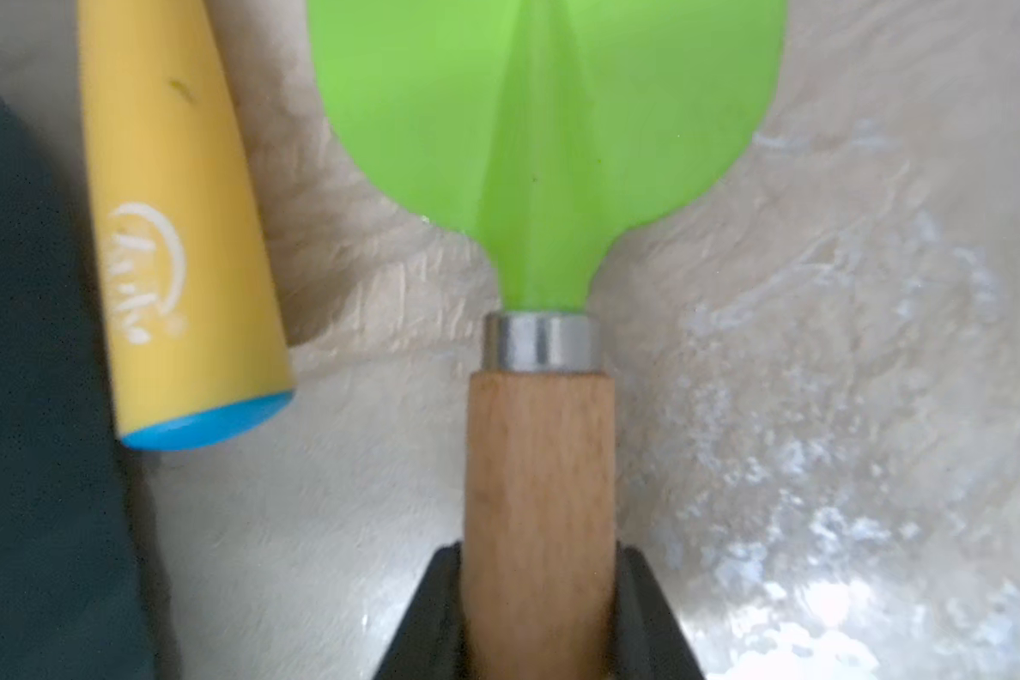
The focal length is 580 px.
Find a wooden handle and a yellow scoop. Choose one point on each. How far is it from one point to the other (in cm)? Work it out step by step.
Wooden handle: at (537, 555), depth ~ 8.0 cm
Yellow scoop: at (188, 298), depth ~ 9.0 cm
Difference in the image plane ~ 6.3 cm
Depth difference = 9.0 - 8.0 = 1.0 cm
Straight-line distance = sqrt(difference in the image plane**2 + depth difference**2) = sqrt(6.3**2 + 1.0**2) = 6.4 cm
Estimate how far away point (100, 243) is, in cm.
9.3
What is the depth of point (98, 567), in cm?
10.9
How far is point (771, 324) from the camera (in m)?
0.110
